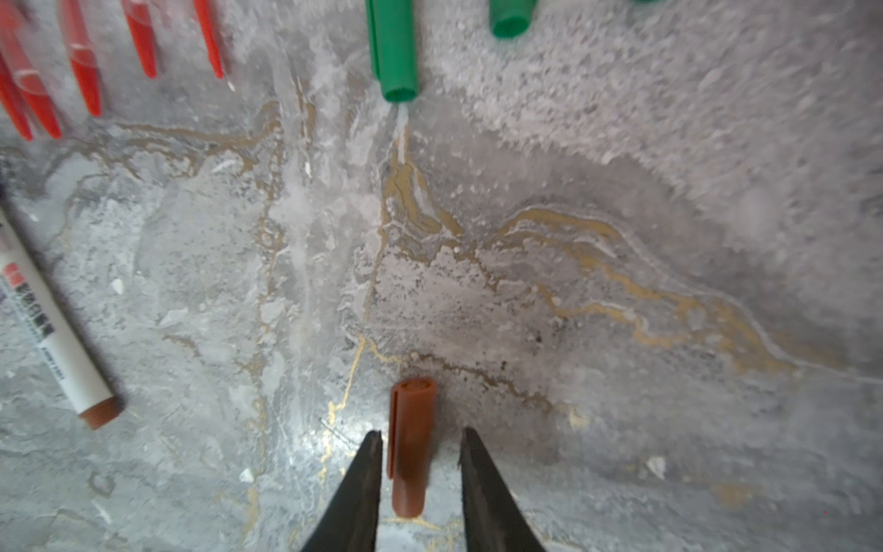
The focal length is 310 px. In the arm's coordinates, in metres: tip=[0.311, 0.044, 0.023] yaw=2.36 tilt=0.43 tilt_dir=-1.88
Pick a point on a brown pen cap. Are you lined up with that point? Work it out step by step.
Brown pen cap: pixel (412, 399)
Spot straight below the gripper: (417, 445)
Offset right in the image ≈ -0.001 m
Offset up in the image ≈ 0.014 m
Image right, in the arm's axes = (cos(yaw), sin(yaw)) = (cos(2.36), sin(2.36)) = (-0.710, 0.704)
Image up, in the arm's axes = (-sin(yaw), cos(yaw)) = (-0.704, -0.710)
Move = offset right × image right + offset up × image up = -0.001 × (-0.710, 0.704) + 0.014 × (-0.704, -0.710) = (-0.009, -0.011) m
Target = tip + move = (0.311, 0.044) + (-0.009, -0.011) = (0.302, 0.033) m
Distance to move = √((-0.009)² + (-0.011)²) = 0.014 m
Lined up (within 0.02 m)? 0.014 < 0.02, so yes
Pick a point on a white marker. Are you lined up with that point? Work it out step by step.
White marker: pixel (78, 376)
Spot straight below the gripper: (417, 445)
Offset right in the image ≈ -0.134 m
Offset up in the image ≈ 0.011 m
Image right, in the arm's axes = (cos(yaw), sin(yaw)) = (cos(2.36), sin(2.36)) = (-0.710, 0.704)
Image up, in the arm's axes = (-sin(yaw), cos(yaw)) = (-0.704, -0.710)
Move = offset right × image right + offset up × image up = -0.134 × (-0.710, 0.704) + 0.011 × (-0.704, -0.710) = (0.087, -0.102) m
Target = tip + move = (0.311, 0.044) + (0.087, -0.102) = (0.398, -0.058) m
Distance to move = √(0.087² + (-0.102)²) = 0.134 m
Lined up (within 0.02 m)? 0.134 ≥ 0.02, so no
